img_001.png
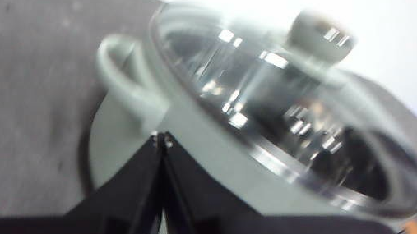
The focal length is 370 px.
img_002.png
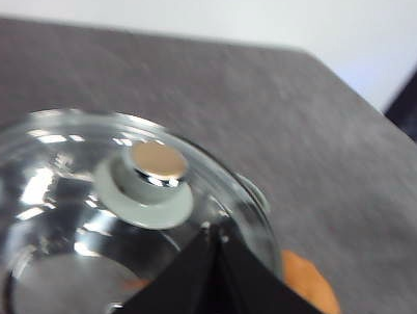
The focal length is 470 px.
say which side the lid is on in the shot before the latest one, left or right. right
